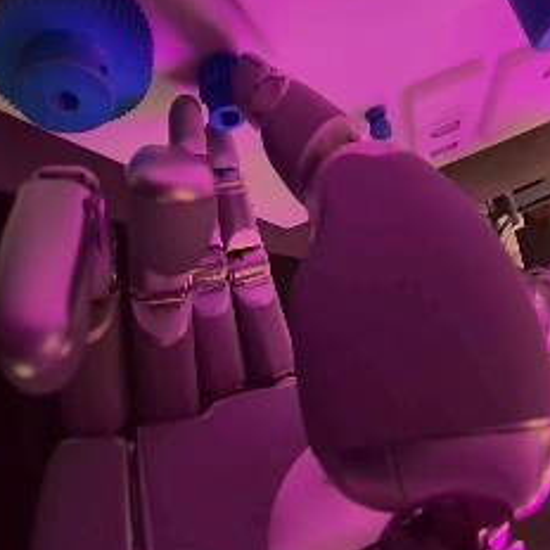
From where the picture was taken, pixel column 401, row 17 is about 0.10 m away.
Pixel column 363, row 74 lies at roughly 0.14 m from the camera.
Pixel column 250, row 24 lies at a distance from pixel column 176, row 1 of about 0.03 m.
The Euclidean distance from pixel column 124, row 3 to pixel column 401, row 17 measures 0.10 m.
